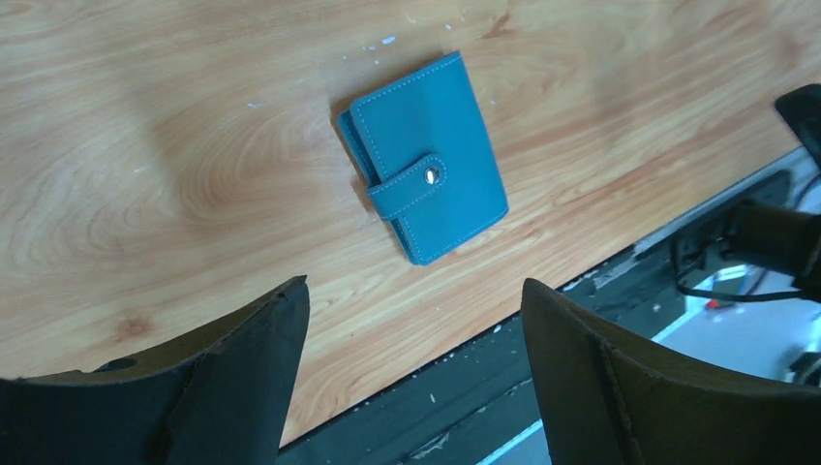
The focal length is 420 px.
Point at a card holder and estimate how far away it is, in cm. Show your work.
Position in the image: (414, 133)
Edges: (396, 82), (464, 241)
Apparent size = √((464 − 396)² + (241 − 82)²) = 173 px
Physical size ≈ 10.2 cm
Distance = focal length × physical size / apparent size = 420 × 10.2 / 173 = 24.8 cm
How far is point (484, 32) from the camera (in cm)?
25.0
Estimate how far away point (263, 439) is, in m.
0.10
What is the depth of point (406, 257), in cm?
26.9
